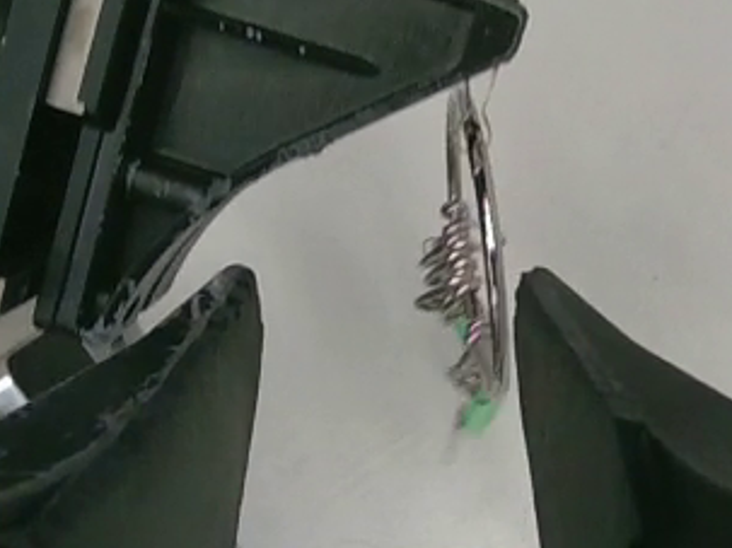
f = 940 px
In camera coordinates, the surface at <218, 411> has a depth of 11.6 cm.
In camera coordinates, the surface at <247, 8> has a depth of 20.5 cm.
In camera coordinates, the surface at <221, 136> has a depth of 21.3 cm.
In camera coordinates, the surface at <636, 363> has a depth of 10.2 cm.
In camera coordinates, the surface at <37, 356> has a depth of 23.0 cm.
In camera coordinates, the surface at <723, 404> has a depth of 9.3 cm.
